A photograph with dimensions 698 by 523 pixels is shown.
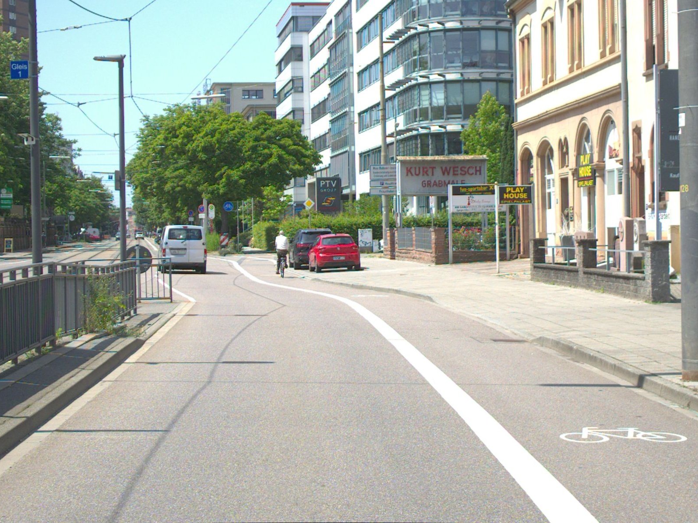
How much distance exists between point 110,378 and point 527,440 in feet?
17.9

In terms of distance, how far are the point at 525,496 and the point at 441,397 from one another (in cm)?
491

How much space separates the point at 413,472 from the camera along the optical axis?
9.34 meters

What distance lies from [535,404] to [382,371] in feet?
9.90

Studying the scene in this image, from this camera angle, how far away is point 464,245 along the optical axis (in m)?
54.7

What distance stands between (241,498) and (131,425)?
3060 mm

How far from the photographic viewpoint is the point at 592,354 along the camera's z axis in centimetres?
1744

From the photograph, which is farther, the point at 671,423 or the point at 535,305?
the point at 535,305

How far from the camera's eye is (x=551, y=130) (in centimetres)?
5101

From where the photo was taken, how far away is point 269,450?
10144mm

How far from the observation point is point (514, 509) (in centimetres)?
819

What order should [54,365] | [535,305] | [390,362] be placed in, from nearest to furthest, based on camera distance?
[54,365] < [390,362] < [535,305]

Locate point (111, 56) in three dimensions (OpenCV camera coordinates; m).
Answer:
(-4.13, -3.55, 25.91)

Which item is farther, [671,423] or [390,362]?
[390,362]

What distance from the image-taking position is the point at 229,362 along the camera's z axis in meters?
16.7

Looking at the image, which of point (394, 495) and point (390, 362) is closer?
point (394, 495)

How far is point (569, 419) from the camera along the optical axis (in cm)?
1193

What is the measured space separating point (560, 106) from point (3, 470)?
4163cm

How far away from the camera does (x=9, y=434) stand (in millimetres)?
10105

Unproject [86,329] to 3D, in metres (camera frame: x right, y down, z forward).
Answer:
(-3.23, 0.84, 18.33)

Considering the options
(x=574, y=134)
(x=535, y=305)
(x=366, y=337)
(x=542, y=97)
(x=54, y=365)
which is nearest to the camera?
(x=54, y=365)

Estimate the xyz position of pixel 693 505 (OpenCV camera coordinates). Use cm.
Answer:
(190, 134, 827)

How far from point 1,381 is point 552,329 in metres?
10.7
